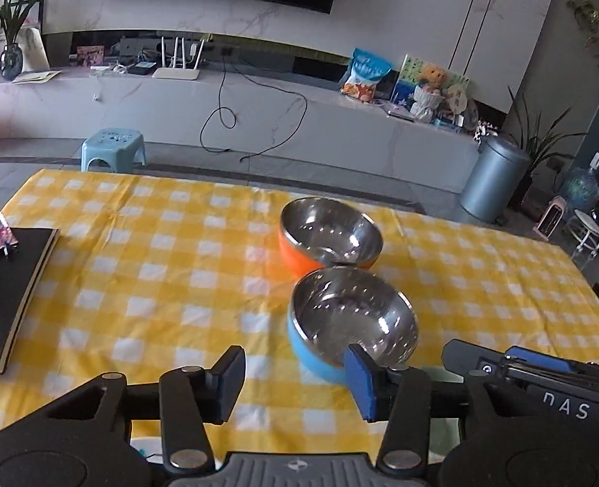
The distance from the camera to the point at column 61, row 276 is 35.2 cm.
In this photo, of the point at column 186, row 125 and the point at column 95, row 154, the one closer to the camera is the point at column 95, row 154.
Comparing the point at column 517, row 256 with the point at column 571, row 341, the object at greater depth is the point at column 517, row 256.
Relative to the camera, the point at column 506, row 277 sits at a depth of 56.1 cm.
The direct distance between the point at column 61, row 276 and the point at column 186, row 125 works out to 122.9 cm.
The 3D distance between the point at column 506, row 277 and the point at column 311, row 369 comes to 43.7 cm.
